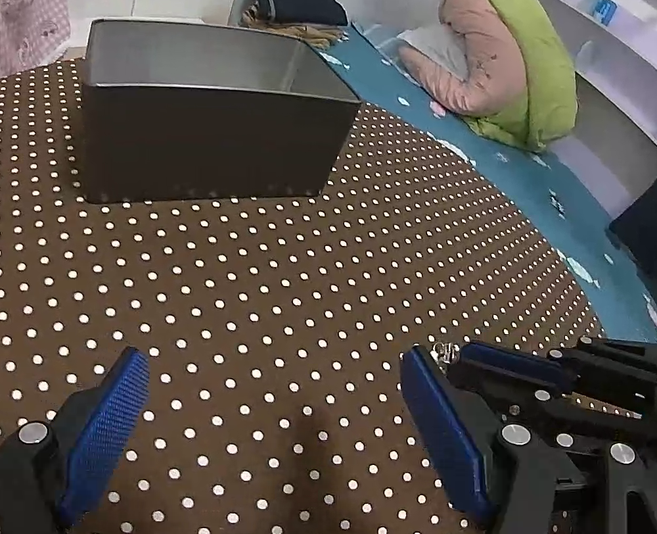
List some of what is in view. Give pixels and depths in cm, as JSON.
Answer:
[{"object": "bed", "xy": [506, 175], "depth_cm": 118.5}]

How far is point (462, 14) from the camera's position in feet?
4.154

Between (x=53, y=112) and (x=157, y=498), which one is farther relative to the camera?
(x=53, y=112)

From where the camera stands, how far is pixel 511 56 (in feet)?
3.866

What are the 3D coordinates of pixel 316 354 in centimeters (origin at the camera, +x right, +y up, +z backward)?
(-0.5, -3.9, -18.0)

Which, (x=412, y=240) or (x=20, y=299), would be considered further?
(x=412, y=240)

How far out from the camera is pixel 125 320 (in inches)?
6.00

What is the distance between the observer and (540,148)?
4.506 feet

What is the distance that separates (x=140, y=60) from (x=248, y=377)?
205mm

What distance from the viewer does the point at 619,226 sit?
1.223 metres

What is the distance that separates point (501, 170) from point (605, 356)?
115.5cm

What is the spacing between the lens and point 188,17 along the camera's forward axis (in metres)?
1.250

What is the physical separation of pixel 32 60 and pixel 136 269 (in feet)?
3.331

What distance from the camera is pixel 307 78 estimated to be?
0.253m

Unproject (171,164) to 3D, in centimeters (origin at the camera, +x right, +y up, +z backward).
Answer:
(-7.7, 5.1, -18.7)

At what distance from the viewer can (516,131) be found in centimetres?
133.2

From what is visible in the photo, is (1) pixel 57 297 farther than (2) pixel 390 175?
No

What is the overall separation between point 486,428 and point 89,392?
95 millimetres
